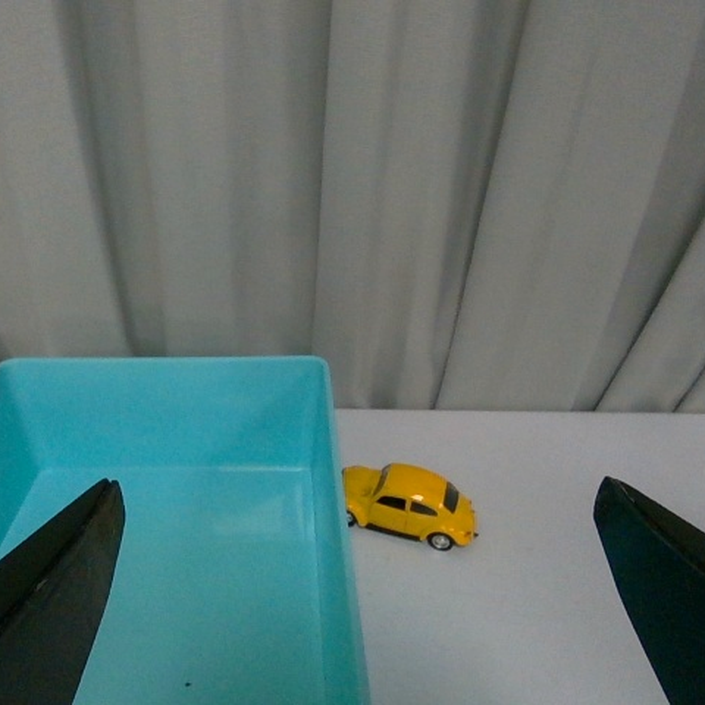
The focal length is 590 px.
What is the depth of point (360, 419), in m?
0.54
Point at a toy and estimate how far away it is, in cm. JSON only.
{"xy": [404, 500], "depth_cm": 41.5}
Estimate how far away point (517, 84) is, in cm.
39.2
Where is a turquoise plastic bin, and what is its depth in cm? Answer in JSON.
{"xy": [231, 608], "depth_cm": 36.9}
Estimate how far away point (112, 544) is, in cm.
9.6
